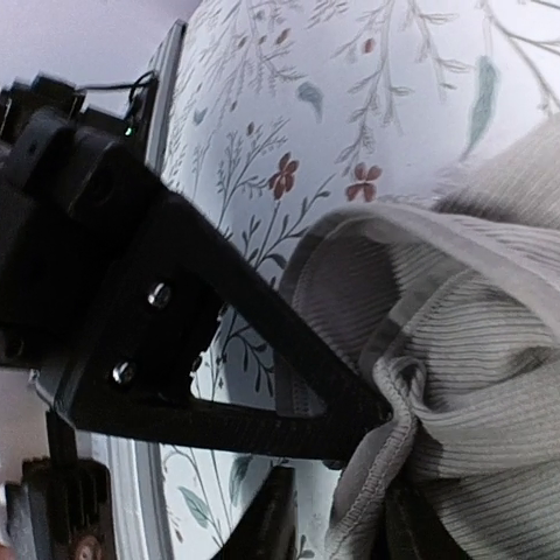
If you want to line up with the grey ribbed briefs near [540, 350], is it a left or a right move?
Answer: right
